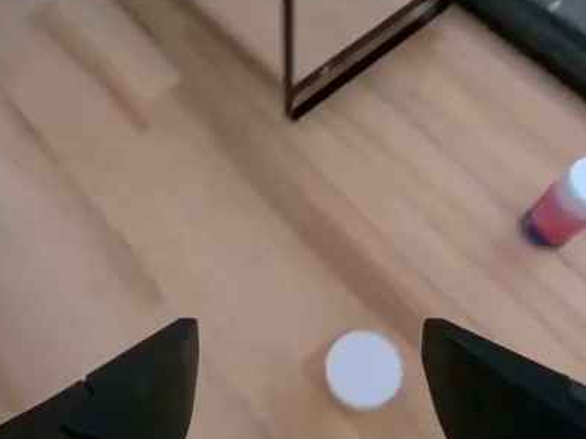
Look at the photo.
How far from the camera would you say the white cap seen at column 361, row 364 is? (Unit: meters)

0.29

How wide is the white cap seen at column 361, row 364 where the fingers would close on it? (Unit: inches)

2

